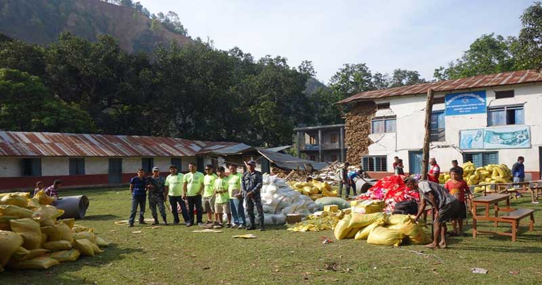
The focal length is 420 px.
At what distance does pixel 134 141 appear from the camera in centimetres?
3197

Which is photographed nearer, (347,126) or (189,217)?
(189,217)

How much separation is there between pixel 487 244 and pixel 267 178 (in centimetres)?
708

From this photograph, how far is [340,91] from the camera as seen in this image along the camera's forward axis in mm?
53906

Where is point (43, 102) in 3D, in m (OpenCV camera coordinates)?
(-16.41, -2.91, 30.47)

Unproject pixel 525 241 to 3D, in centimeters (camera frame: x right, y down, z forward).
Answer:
(469, 183, 779)

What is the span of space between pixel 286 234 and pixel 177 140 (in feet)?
88.1

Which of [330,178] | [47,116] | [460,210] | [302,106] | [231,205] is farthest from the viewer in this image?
[302,106]

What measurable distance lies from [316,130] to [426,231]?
4089 centimetres

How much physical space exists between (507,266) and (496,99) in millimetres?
19479

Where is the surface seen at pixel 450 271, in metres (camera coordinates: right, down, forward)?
(2.51, 1.81, 5.92)

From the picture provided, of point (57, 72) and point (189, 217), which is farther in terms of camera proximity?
point (57, 72)

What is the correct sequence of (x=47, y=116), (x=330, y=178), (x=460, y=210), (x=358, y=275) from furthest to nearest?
(x=47, y=116), (x=330, y=178), (x=460, y=210), (x=358, y=275)

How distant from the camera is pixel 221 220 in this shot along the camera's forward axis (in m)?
10.9

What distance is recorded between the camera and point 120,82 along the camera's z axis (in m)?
37.2

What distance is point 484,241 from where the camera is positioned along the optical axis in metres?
7.91

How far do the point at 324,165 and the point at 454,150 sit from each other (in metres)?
8.36

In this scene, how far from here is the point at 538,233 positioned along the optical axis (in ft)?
27.7

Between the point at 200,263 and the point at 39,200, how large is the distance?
5.11m

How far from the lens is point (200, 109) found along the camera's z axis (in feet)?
140

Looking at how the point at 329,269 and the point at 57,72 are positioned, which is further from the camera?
the point at 57,72

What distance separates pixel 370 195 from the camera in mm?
12125

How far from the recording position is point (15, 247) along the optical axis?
6.20 m
